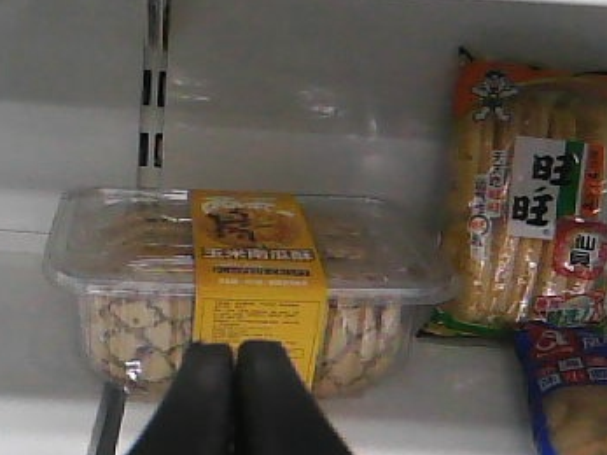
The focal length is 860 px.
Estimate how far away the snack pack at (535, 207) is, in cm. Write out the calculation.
Real span ≈ 17.7 cm
Edges: (523, 321), (550, 70)
Span in pixels = sqrt((550 - 523)^2 + (321 - 70)^2) = 252 px
Depth = focal length * real span / span in pixels = 860 * 17.7 / 252 = 60.4 cm
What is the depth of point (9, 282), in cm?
65.5
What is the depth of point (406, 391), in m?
0.548
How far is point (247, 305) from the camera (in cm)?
47.4
